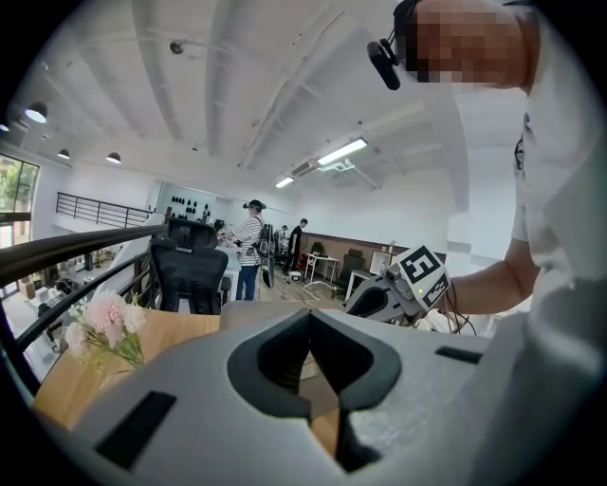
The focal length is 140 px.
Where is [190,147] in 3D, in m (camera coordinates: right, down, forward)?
(-4.168, -3.396, 3.810)

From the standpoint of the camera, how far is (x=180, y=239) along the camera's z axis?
66.7cm

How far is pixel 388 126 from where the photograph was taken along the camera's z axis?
185.8cm

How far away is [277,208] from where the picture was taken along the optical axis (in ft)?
19.01

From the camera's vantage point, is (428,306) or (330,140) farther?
(330,140)

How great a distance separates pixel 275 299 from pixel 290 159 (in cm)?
389.6

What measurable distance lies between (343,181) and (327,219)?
127.1 centimetres

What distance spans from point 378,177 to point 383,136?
1.32 metres

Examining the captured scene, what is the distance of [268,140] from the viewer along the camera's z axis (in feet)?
10.71

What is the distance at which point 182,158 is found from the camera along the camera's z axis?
3.79 metres

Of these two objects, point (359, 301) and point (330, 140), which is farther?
point (330, 140)

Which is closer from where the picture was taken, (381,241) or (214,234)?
(214,234)

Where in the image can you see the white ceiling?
(190, 96)

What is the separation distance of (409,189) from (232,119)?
171.36 inches

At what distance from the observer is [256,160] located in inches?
176.51

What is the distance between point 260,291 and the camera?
2.54 meters

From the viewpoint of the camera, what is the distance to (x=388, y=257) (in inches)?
95.02

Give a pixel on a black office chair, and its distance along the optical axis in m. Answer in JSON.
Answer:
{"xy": [190, 271], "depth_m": 0.750}

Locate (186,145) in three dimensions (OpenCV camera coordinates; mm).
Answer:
(-4253, -3423, 3679)
